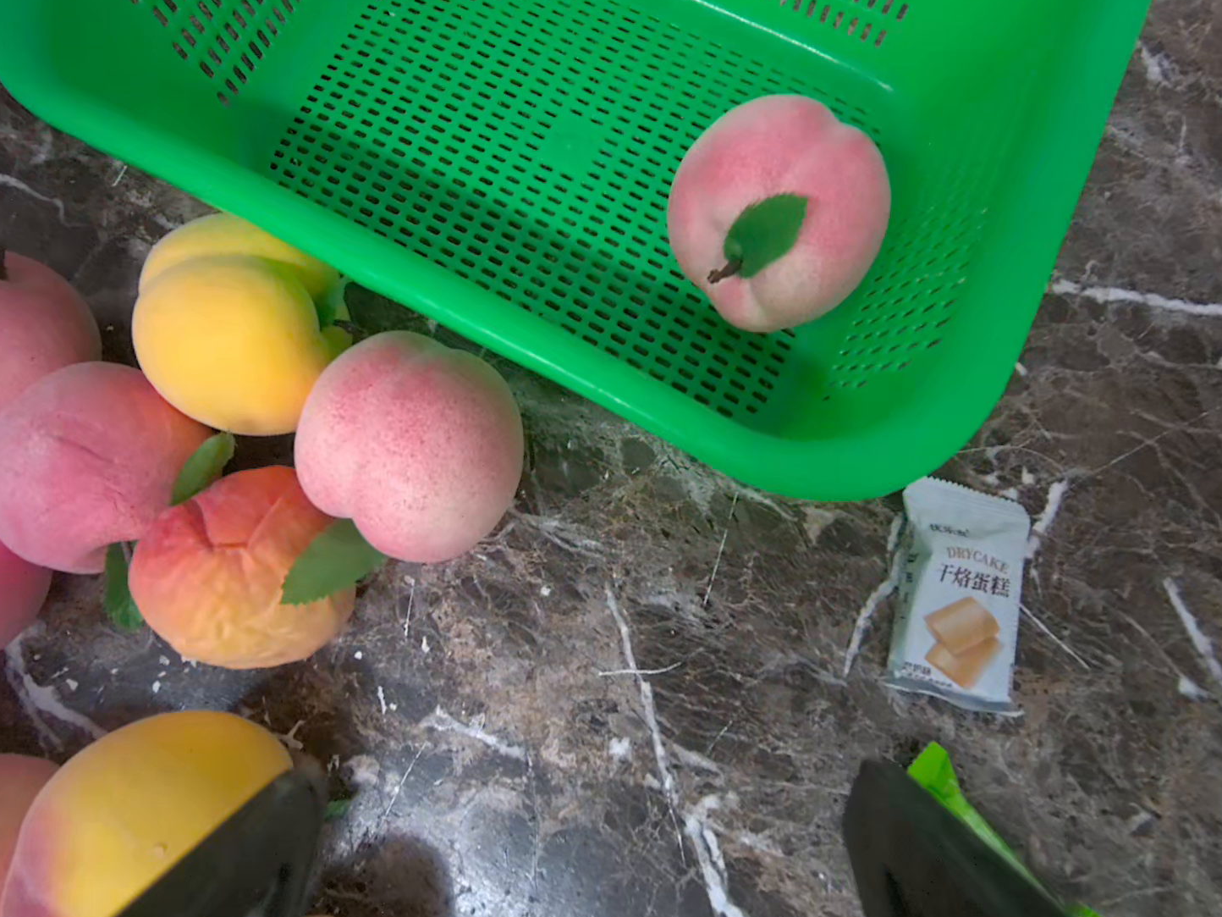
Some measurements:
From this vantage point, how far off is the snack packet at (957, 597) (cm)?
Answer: 23.3 cm
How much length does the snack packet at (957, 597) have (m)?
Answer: 0.084 m
